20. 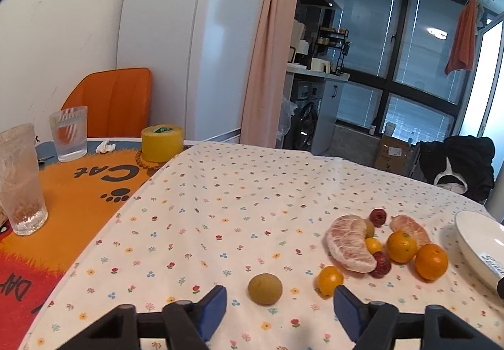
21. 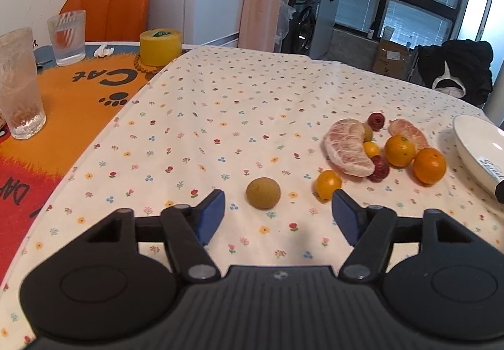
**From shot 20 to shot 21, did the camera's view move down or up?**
down

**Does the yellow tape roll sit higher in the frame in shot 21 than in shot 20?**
yes

